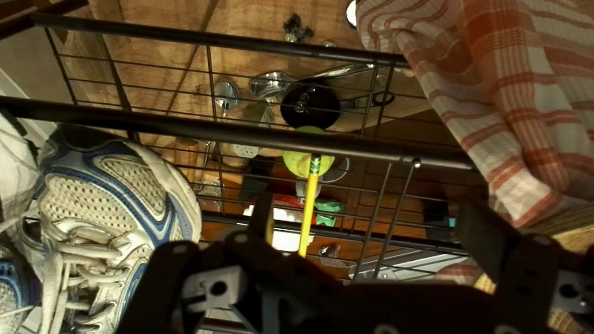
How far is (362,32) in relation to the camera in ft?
1.345

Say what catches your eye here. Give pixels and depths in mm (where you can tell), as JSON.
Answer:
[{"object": "yellow pencil", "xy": [308, 209], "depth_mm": 271}, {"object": "dark wire rack", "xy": [209, 128]}]

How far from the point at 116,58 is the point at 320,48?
33.7cm

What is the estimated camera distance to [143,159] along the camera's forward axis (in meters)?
0.215

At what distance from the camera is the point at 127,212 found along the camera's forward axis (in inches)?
8.58

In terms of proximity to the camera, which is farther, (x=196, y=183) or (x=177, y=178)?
(x=196, y=183)

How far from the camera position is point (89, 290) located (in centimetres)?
25.0

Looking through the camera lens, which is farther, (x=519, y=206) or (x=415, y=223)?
(x=415, y=223)

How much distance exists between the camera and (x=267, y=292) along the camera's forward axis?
9.4cm

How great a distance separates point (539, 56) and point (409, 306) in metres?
0.231

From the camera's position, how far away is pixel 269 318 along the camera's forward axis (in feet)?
0.324

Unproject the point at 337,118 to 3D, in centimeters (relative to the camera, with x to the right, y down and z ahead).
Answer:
(6.3, -8.1, 55.5)

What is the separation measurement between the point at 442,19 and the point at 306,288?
0.326 m

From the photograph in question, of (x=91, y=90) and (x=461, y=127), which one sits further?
(x=91, y=90)

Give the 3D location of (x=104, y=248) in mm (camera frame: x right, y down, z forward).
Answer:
(-135, 56, 236)

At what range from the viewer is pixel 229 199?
65.7 centimetres

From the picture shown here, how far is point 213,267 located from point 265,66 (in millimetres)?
455

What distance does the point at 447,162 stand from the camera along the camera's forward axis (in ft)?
0.745
